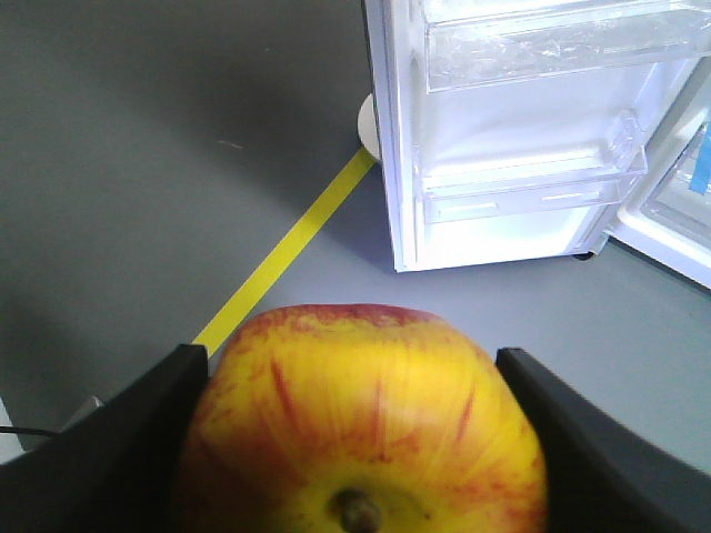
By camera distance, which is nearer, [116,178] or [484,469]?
[484,469]

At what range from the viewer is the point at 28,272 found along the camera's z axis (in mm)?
1255

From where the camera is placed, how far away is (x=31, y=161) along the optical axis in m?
1.401

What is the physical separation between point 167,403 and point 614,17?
47.8 centimetres

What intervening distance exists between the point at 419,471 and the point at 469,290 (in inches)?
41.84

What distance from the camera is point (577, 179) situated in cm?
70.6

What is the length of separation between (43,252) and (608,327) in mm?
1226

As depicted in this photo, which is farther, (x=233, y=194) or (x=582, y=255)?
(x=233, y=194)

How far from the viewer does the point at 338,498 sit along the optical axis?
0.086 m

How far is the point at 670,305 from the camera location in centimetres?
105.7

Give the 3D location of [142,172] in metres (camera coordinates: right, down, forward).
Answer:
(-0.513, -0.178, 1.343)

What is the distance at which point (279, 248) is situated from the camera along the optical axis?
47.55 inches

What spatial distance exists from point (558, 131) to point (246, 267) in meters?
0.727

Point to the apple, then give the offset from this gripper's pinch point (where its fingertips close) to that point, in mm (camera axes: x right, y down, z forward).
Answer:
(367, 400), offset (2, -6, -37)

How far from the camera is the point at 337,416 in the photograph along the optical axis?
0.273ft

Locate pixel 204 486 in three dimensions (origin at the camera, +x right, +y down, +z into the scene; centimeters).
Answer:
(-1.8, 3.0, 6.8)

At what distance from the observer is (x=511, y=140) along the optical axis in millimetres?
707
